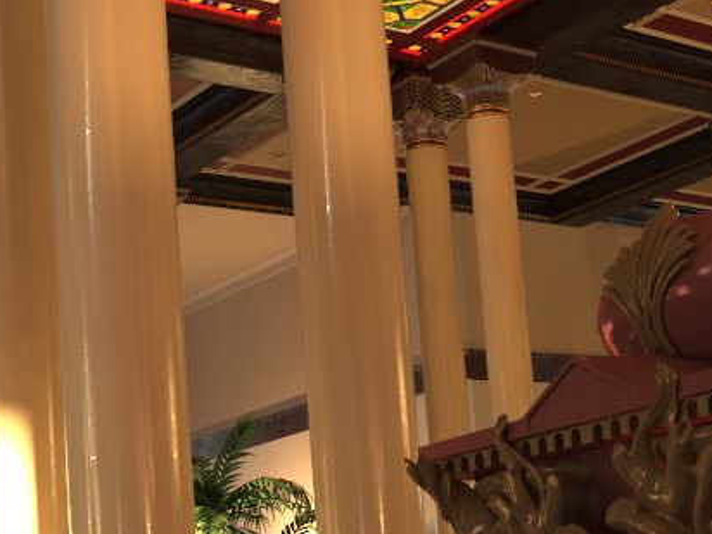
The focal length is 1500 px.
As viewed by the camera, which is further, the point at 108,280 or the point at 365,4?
the point at 365,4

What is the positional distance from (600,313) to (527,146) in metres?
14.5

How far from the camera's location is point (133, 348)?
4381 millimetres

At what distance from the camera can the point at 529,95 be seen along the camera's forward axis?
14223mm

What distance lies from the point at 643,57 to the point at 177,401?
9.38 meters

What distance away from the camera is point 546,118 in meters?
14.9

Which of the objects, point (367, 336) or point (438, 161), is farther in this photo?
point (438, 161)

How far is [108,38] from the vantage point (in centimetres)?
460

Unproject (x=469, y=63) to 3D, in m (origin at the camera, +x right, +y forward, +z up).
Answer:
(0.90, 12.03, 1.60)

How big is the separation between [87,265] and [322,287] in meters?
0.81

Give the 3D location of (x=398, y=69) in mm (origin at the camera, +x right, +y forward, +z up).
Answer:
(376, 13169, 1677)

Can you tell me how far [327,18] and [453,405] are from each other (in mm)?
7388

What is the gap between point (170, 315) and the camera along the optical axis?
448cm

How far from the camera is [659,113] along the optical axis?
1495 cm

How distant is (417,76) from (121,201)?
27.4 feet

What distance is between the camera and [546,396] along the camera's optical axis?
3.96 feet

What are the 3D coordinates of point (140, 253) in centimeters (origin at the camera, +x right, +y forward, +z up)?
(-60, 446, 3)

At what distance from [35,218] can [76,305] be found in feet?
2.90

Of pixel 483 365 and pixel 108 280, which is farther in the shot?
pixel 483 365

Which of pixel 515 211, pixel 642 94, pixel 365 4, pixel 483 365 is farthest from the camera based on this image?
pixel 483 365

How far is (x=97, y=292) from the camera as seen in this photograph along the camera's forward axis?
4.42 m

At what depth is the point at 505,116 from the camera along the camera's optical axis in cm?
1214

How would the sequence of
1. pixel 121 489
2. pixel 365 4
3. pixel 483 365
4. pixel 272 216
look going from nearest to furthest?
pixel 121 489, pixel 365 4, pixel 483 365, pixel 272 216
